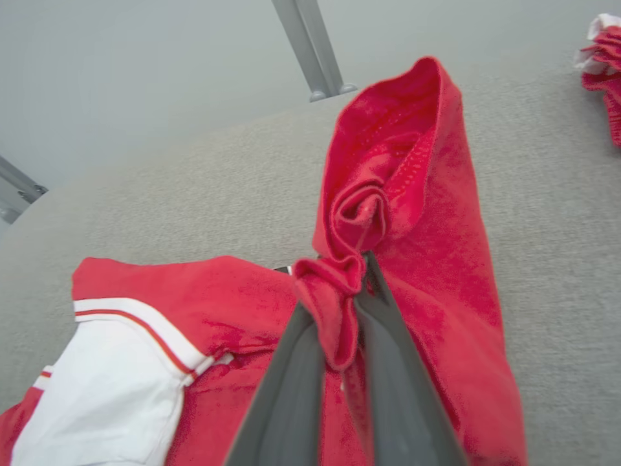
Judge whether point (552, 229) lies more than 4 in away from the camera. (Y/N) Y
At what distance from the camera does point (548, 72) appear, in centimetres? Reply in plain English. In this image, the depth of point (548, 72) is roughly 26.2 cm.
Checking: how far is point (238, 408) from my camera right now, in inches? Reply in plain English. From the viewpoint of this photo, point (238, 408) is 7.1 in away.
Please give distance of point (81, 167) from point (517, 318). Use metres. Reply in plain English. Between point (81, 167) and point (517, 318), the distance is 1.164 m.
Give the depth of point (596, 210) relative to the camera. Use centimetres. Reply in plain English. In this image, the depth of point (596, 210) is roughly 17.2 cm.
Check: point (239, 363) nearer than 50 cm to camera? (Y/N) Y
